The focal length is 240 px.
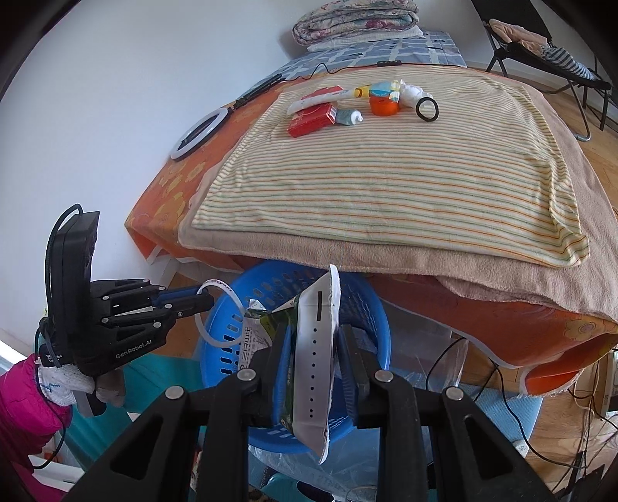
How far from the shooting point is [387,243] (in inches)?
8.02

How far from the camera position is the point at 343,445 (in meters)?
0.371

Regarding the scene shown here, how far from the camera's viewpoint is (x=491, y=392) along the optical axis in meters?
0.312

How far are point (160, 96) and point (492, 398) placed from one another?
134.7 cm

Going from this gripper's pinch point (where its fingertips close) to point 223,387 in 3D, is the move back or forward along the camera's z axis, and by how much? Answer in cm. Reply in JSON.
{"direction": "back", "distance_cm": 6.0}

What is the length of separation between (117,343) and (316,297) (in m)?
0.146

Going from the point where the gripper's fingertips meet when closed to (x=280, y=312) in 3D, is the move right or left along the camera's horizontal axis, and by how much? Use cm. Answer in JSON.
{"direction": "left", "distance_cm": 1.9}

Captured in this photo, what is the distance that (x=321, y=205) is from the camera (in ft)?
0.843

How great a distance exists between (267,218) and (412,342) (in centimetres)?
36.6

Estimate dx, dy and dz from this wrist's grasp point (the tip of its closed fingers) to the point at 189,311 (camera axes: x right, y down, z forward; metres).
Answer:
(-0.113, 0.003, 0.067)

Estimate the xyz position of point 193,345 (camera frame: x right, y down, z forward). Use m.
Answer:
(-0.379, 0.248, 0.677)

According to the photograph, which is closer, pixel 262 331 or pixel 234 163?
pixel 262 331

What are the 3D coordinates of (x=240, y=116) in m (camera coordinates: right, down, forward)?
(-0.216, -0.470, 0.599)

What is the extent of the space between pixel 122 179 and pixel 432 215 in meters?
0.927

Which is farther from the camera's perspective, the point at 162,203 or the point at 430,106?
the point at 162,203

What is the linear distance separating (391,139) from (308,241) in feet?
0.587

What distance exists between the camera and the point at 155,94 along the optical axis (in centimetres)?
58.0

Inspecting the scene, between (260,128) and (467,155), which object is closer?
(467,155)

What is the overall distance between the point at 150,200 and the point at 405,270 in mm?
745

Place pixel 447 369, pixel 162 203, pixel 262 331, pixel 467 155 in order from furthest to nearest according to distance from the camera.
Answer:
pixel 162 203, pixel 447 369, pixel 467 155, pixel 262 331

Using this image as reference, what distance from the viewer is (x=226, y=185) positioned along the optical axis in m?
0.356

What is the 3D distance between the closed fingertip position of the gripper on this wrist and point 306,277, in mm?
230

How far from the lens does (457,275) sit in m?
0.166

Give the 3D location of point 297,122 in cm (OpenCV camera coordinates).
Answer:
(-2.2, -24.1, 33.9)

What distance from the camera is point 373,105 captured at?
0.958ft

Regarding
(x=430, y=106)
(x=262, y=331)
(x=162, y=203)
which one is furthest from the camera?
(x=162, y=203)

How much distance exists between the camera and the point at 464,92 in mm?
270
